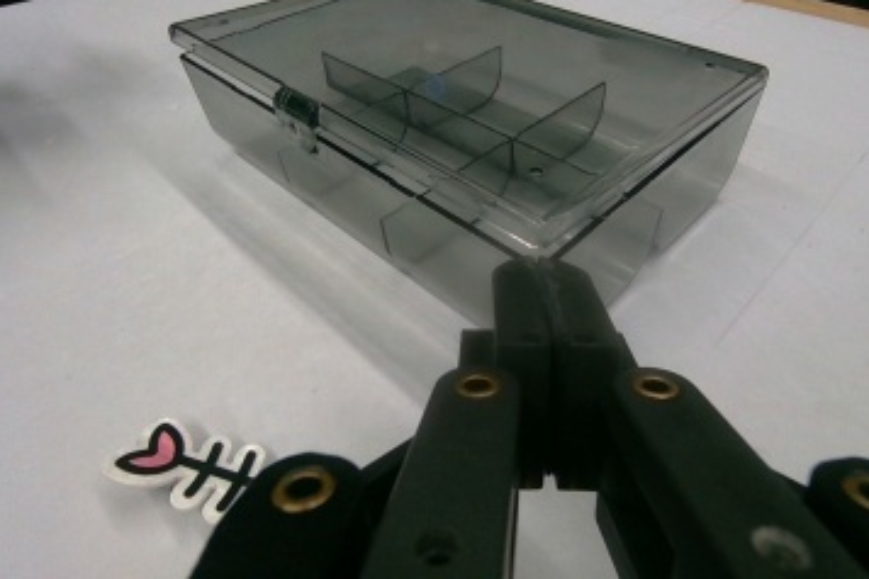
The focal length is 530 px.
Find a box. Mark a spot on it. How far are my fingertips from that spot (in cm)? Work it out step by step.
Where the fingertips would meet: at (535, 317), depth ≈ 11.2 cm
Box: at (471, 159), depth ≈ 20.7 cm
Ahead = object depth - fingertip depth = 20.7 - 11.2 = 9.5 cm
Right of the fingertips ≈ -1.7 cm
Down from the fingertips ≈ -5.6 cm
Distance = √(ahead² + right² + down²) = √(9.5² + (-1.7)² + (-5.6)²) = 11.2 cm
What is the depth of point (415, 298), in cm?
17.2
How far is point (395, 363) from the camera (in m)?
0.155
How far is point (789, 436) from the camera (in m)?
0.136
